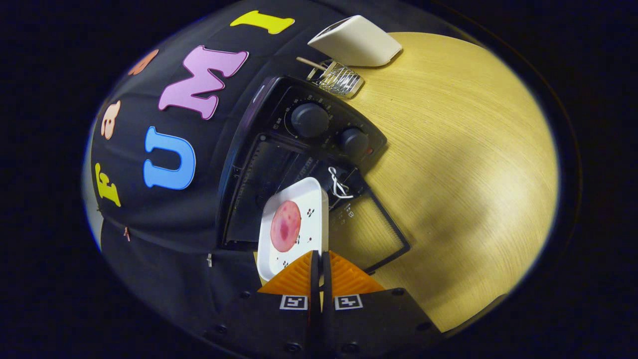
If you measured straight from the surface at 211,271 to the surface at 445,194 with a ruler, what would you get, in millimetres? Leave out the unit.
1019

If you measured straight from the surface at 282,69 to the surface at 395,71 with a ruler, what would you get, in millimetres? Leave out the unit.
478

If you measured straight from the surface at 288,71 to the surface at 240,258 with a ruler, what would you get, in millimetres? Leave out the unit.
1056

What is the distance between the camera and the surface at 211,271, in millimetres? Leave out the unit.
602

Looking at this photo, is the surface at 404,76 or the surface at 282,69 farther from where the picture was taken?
surface at 282,69

